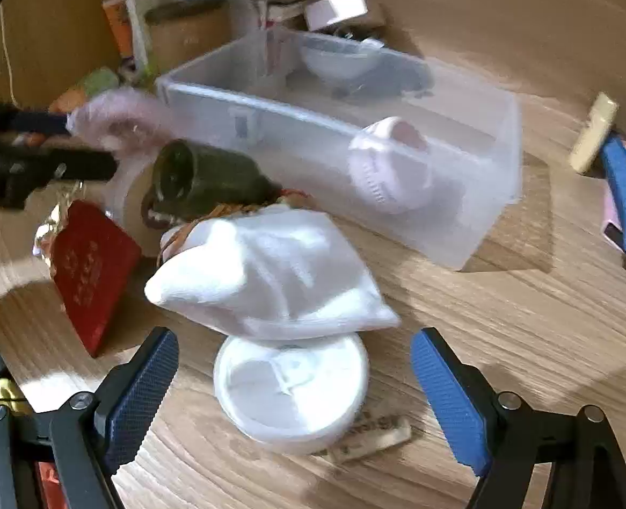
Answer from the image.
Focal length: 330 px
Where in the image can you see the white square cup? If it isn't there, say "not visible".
not visible
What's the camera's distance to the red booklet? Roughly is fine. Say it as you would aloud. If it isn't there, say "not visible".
fifteen centimetres
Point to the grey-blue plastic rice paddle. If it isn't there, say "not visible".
not visible
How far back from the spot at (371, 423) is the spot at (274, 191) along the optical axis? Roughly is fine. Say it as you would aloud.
seven centimetres
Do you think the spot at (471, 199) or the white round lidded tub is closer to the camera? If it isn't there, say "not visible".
the white round lidded tub
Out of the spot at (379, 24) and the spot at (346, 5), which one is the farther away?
the spot at (379, 24)
